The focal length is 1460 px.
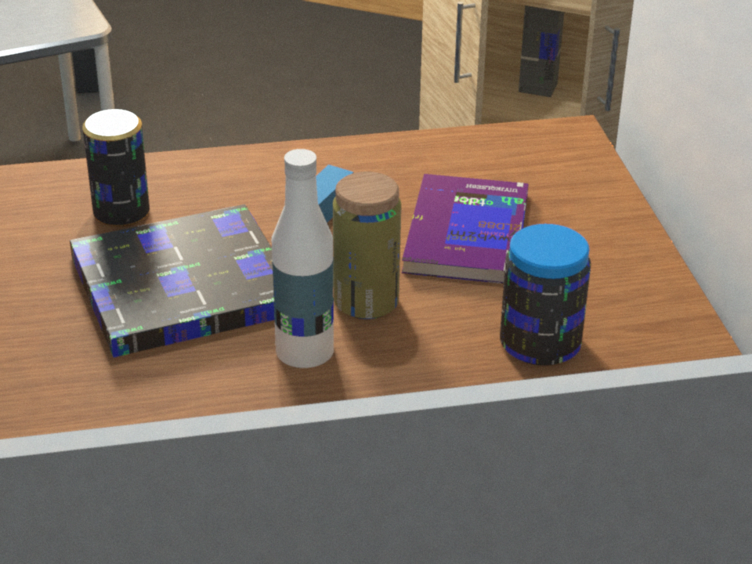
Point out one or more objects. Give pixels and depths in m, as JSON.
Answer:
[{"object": "box", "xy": [177, 279], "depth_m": 1.566}]

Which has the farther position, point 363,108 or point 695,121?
point 363,108

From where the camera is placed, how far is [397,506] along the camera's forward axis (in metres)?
1.13

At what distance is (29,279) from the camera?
1606mm

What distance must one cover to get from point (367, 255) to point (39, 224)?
43.1cm

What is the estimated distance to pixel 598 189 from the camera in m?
1.77

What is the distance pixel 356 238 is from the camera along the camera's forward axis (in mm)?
1488

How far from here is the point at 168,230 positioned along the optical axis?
164.1 cm

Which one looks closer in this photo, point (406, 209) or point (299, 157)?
point (299, 157)

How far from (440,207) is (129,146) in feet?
1.19

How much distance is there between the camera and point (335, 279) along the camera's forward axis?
1542 millimetres

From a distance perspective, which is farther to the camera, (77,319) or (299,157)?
(77,319)

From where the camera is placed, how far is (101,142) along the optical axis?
1621 millimetres

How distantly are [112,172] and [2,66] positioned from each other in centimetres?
236.0

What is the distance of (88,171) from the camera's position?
1.66 m

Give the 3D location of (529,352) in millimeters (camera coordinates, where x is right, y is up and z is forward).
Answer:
(156, -72, 1480)

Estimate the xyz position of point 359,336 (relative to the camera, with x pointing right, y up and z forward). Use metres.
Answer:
(-0.017, -0.057, 1.529)

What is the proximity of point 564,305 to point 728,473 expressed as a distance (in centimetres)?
31.2
